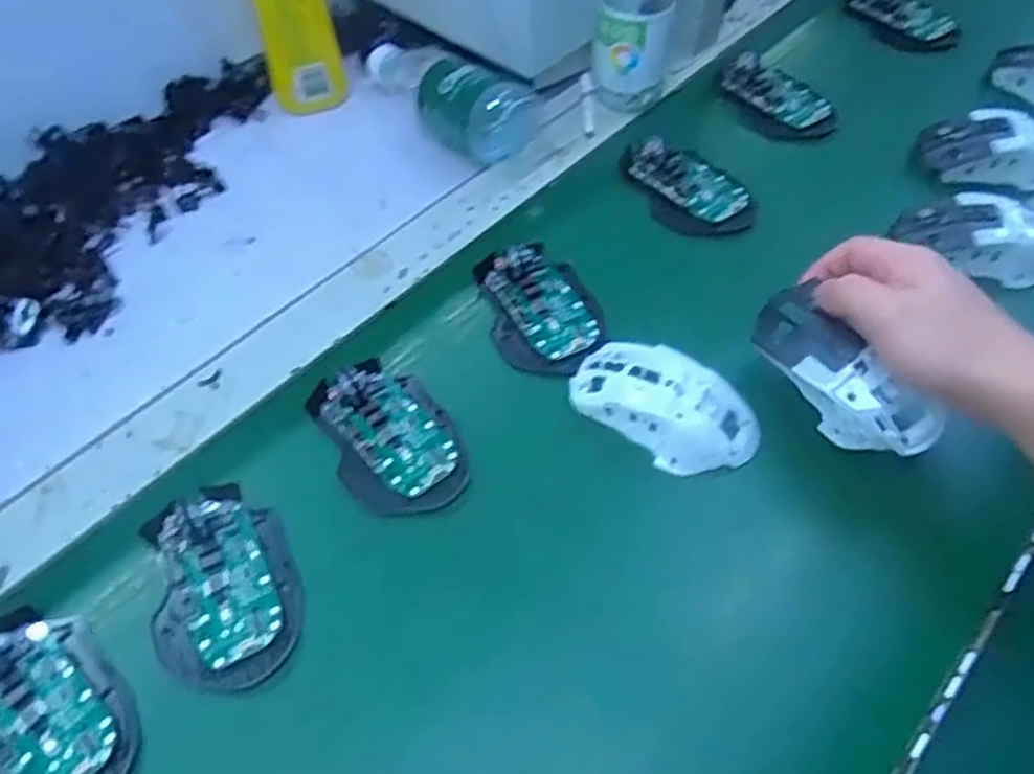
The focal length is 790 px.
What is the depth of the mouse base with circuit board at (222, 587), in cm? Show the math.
Edge pixels: (226, 483), (226, 692)
Real span ≈ 11.3 cm
Apparent span = 692 - 483 = 209 px
Distance = focal length · real span / apparent span = 790 · 11.3 / 209 = 42.7 cm
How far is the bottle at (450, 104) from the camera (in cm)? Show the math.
Edge pixels: (363, 62), (534, 134)
Real span ≈ 15.3 cm
Apparent span = √((534 - 363)² + (134 - 62)²) = 186 px
Distance = focal length · real span / apparent span = 790 · 15.3 / 186 = 65.0 cm
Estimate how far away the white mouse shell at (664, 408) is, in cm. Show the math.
Edge pixels: (592, 352), (748, 462)
Real span ≈ 11.6 cm
Apparent span = √((748 - 592)² + (462 - 352)²) = 191 px
Distance = focal length · real span / apparent span = 790 · 11.6 / 191 = 48.0 cm
